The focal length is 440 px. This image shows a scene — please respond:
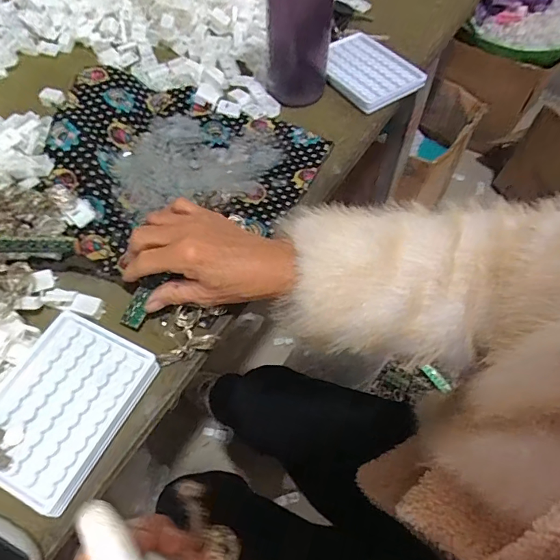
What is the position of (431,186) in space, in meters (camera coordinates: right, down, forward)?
(0.370, -0.228, 1.103)

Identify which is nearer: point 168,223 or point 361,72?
point 168,223

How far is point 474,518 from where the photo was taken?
28.4 cm

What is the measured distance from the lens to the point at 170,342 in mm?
383

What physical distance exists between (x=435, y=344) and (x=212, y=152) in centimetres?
31.6

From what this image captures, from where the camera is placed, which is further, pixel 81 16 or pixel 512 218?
pixel 81 16

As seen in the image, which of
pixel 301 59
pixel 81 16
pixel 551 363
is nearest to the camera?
pixel 551 363

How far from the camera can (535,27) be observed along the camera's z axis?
3.892ft

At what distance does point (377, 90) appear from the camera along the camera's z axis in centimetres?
55.0

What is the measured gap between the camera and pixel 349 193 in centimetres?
107.2

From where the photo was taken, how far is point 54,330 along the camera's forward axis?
36.9 centimetres

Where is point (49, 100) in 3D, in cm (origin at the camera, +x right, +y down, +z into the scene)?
(-28.5, -22.1, 55.7)

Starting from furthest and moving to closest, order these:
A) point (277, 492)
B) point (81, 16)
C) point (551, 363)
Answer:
point (277, 492) > point (81, 16) > point (551, 363)

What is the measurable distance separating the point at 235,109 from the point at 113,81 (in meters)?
0.143

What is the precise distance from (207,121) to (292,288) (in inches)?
11.00

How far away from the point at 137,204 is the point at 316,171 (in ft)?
0.634

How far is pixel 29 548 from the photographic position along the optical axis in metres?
0.298

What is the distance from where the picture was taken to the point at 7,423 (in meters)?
0.324

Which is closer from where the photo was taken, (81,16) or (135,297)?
(135,297)

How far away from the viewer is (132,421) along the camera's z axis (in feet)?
1.140

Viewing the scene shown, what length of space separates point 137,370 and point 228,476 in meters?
0.341

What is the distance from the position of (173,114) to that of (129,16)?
0.193 metres

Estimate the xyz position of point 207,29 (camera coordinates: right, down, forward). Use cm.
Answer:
(-9.9, -33.8, 61.8)
